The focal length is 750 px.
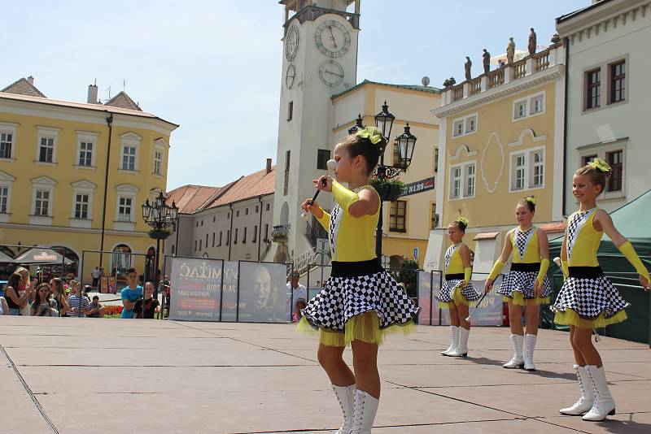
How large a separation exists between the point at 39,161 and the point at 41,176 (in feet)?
3.92

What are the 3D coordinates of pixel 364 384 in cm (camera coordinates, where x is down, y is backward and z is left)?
(101, -452, -24)

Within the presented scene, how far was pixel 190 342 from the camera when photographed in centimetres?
1040

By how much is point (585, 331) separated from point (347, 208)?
2.91 metres

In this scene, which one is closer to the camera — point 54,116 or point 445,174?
point 445,174

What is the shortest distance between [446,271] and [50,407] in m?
7.21

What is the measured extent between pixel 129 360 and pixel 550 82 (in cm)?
2723

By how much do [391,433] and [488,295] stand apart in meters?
15.1

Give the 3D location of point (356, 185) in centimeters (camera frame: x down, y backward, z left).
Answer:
(-20, -489, -20)

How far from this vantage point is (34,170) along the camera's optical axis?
2274 inches

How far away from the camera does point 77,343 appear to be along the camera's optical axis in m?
9.42

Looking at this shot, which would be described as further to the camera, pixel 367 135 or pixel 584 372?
pixel 584 372

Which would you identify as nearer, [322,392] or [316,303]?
[316,303]

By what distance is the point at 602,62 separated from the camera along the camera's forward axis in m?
28.9

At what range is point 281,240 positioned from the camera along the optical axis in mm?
53938

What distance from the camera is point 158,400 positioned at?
5656 mm

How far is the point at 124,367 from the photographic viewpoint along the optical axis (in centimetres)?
734

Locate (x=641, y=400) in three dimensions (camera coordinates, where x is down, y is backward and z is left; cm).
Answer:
(170, -694, -292)

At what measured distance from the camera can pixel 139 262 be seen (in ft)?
186

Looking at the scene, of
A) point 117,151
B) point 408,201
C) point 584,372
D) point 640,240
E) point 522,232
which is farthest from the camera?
point 117,151

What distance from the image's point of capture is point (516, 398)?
6.66 meters

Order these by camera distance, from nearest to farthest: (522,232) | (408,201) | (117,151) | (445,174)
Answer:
(522,232)
(445,174)
(408,201)
(117,151)

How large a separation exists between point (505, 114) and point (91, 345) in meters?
28.1
